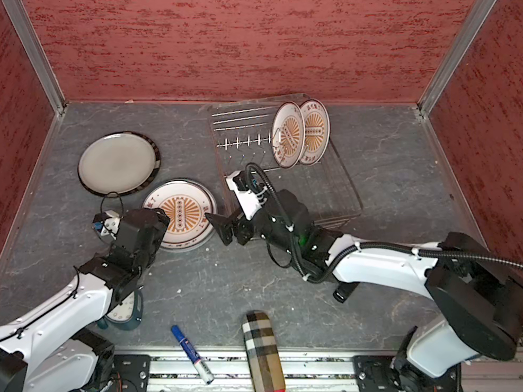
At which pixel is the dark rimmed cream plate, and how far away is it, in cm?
(114, 164), 105.6 cm
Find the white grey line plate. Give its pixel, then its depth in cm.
(121, 163), 105.7 cm
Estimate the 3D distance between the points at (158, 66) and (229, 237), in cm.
62.2
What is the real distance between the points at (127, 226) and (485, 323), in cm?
52.5
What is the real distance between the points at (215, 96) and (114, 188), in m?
0.46
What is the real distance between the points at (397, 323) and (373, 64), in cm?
71.8
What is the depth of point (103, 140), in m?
1.11
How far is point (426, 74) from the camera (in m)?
1.21
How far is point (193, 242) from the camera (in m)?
0.91
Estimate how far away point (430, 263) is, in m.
0.49
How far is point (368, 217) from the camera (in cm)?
98.9
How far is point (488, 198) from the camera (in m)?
0.99
